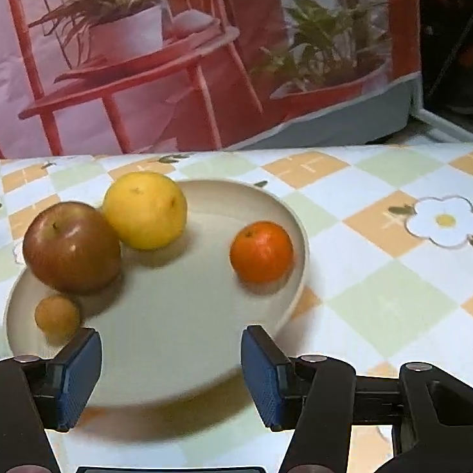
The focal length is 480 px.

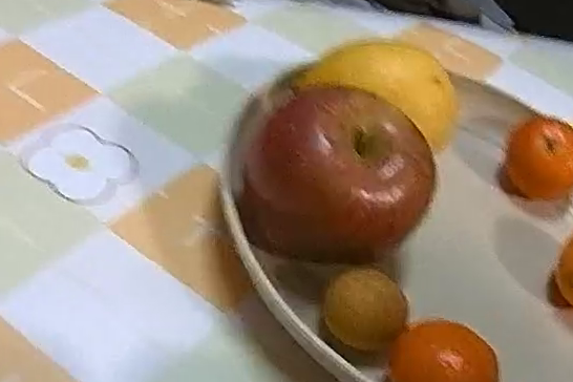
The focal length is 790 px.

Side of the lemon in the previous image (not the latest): left.
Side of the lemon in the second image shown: right.
